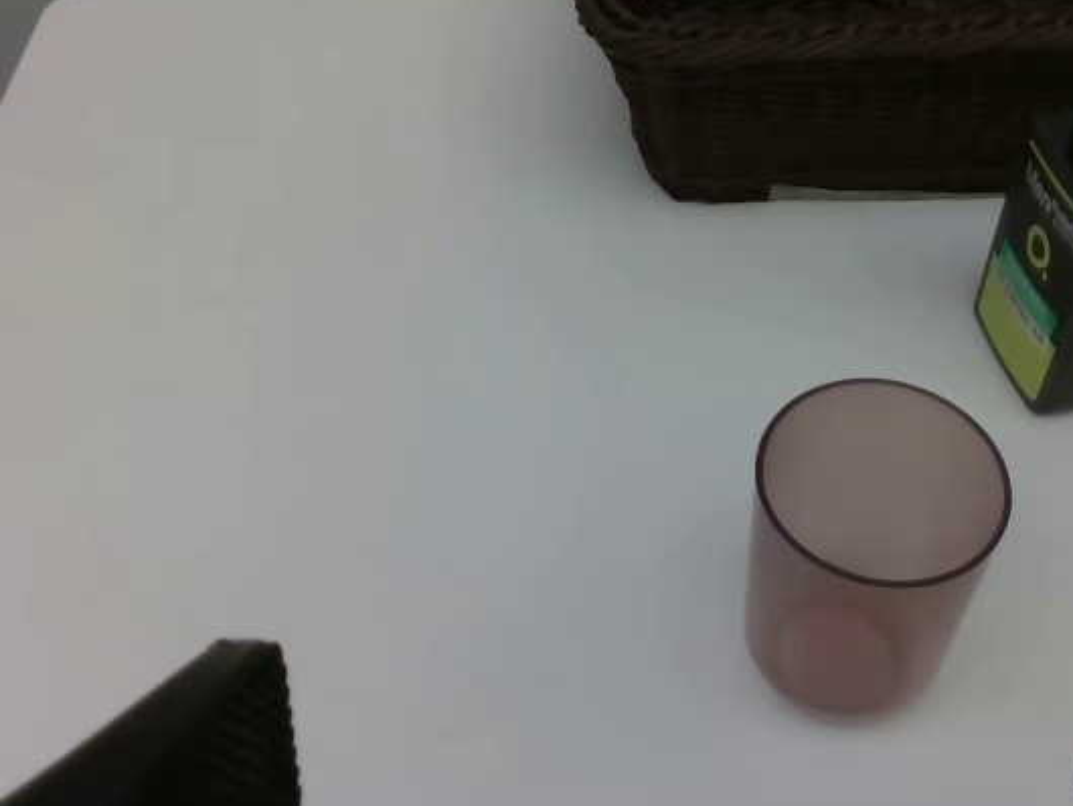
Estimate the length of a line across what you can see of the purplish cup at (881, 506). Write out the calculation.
Physical size ≈ 10.2 cm
Edge pixels: (867, 716), (890, 380)
Apparent size = √((890 - 867)² + (716 - 380)²) = 337 px
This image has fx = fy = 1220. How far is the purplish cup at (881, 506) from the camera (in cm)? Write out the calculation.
Distance = focal length × physical size / apparent size = 1220 × 10.2 / 337 = 36.9 cm
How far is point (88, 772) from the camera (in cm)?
9.2
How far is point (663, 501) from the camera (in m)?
0.432
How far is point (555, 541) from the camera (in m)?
0.420
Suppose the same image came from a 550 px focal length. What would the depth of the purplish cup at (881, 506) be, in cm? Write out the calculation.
Distance = focal length × physical size / apparent size = 550 × 10.2 / 337 = 16.6 cm
